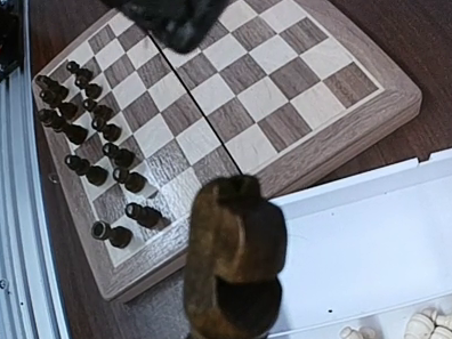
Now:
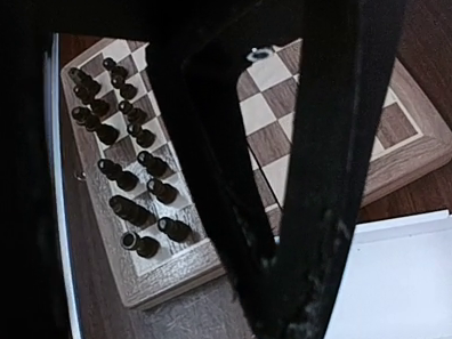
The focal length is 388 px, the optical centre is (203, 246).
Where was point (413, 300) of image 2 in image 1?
[396, 259]
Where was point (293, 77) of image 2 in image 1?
[249, 53]
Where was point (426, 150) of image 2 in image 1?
[389, 103]
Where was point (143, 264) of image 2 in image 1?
[118, 254]
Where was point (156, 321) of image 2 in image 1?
[139, 311]
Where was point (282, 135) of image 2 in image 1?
[242, 109]
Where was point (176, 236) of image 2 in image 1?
[146, 222]
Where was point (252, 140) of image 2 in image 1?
[213, 120]
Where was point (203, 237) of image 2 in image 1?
[173, 220]
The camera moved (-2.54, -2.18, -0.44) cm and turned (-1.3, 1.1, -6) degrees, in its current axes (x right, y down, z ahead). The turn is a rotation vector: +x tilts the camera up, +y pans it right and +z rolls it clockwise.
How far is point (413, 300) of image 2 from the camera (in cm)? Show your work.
In image 1: (396, 259)
Lens distortion: too large to triangulate
Estimated depth ≈ 24.4 cm
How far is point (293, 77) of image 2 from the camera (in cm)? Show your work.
In image 1: (249, 53)
Lens distortion: too large to triangulate
Estimated depth ≈ 28.7 cm
